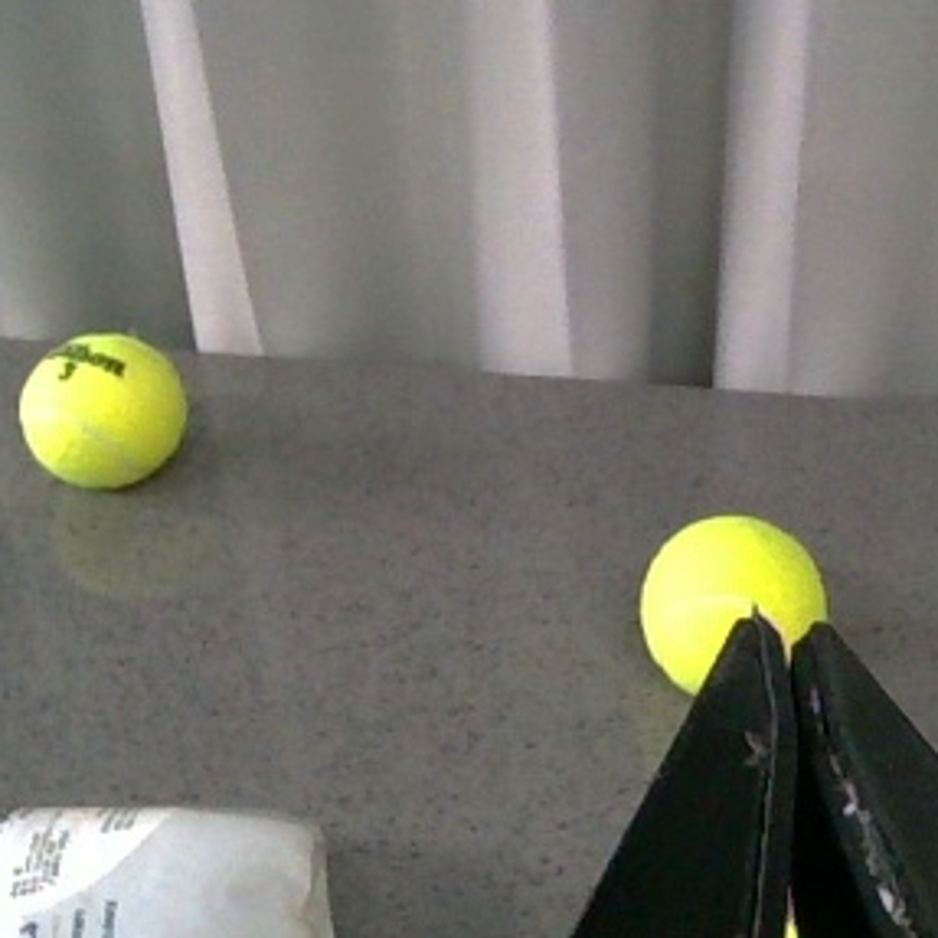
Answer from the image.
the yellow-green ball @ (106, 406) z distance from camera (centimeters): 54.9
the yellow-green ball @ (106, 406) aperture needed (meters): 0.066
